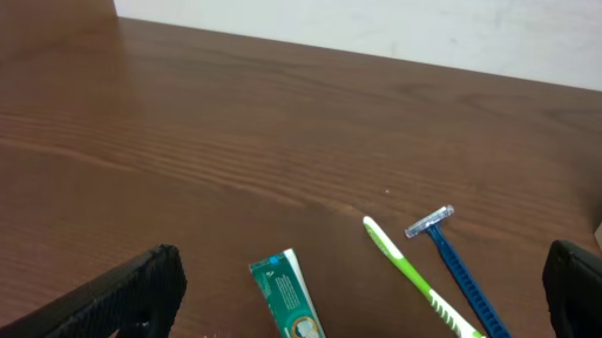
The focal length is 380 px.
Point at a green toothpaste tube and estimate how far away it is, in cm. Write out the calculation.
Pixel: (277, 274)
Opposite edges: (269, 308), (307, 293)
Size in the image = √((307 − 269)² + (308 − 293)²) = 41 px
True size ≈ 2.6 cm
Depth = focal length × true size / size in the image = 380 × 2.6 / 41 = 24.1 cm
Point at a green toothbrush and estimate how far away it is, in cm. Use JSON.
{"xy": [452, 318], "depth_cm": 24.6}
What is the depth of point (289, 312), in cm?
23.7
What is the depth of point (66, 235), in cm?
28.7
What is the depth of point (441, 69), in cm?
59.5
